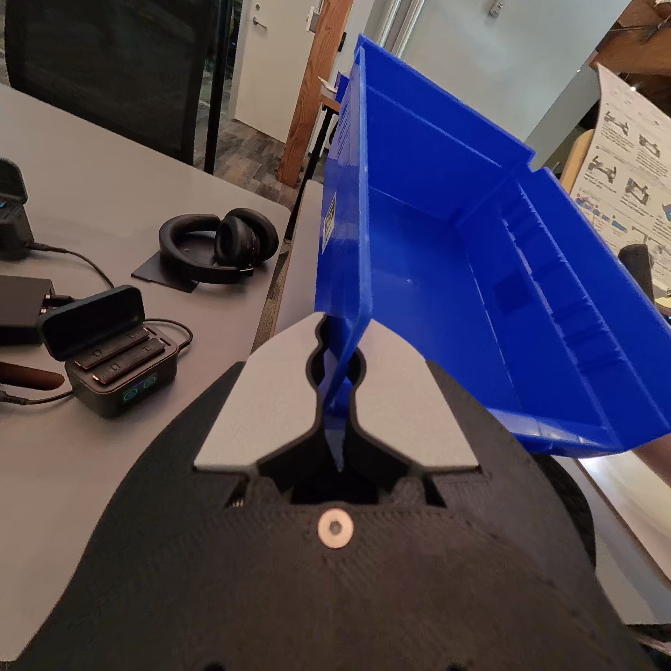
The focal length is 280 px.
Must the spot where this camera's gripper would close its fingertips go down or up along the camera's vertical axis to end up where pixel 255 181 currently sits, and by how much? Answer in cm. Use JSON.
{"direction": "up", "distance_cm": 132.1}

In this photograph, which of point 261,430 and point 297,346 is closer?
point 261,430

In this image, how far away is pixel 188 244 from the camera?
463 mm

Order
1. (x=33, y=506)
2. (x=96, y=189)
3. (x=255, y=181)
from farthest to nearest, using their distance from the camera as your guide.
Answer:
(x=255, y=181) → (x=96, y=189) → (x=33, y=506)

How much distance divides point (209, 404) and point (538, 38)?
17.666 feet

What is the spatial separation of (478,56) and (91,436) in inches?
201.93

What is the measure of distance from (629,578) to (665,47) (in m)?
6.95

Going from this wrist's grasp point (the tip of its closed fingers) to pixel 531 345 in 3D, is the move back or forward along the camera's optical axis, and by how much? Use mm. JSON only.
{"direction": "forward", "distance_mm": 97}

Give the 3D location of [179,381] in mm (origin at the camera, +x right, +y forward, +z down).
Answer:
(-170, 307, 50)

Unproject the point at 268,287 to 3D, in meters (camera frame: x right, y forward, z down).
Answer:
(-0.113, 0.475, -0.080)

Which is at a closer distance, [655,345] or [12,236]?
[655,345]

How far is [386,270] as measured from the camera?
25.0 centimetres

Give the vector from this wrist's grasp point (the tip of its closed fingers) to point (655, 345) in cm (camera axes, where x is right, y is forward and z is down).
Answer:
(19.9, 3.3, 1.7)

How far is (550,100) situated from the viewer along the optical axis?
3762 millimetres

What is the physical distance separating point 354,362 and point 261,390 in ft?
0.11

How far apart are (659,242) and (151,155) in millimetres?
1036

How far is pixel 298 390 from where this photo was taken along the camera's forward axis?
8.2cm

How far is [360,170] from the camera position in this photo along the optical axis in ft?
0.42

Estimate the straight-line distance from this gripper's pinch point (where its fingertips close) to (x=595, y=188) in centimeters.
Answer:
63.5

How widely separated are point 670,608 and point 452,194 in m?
0.45

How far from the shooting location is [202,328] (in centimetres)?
36.5

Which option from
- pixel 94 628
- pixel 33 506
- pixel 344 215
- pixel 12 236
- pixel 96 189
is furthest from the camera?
pixel 96 189

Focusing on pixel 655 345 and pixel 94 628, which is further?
pixel 655 345

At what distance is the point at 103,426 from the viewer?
0.25 meters

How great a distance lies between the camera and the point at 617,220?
51.2 centimetres

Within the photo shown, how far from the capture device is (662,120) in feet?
1.97

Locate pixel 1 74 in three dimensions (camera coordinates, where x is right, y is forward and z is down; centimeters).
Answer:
(-229.3, 193.1, -179.2)
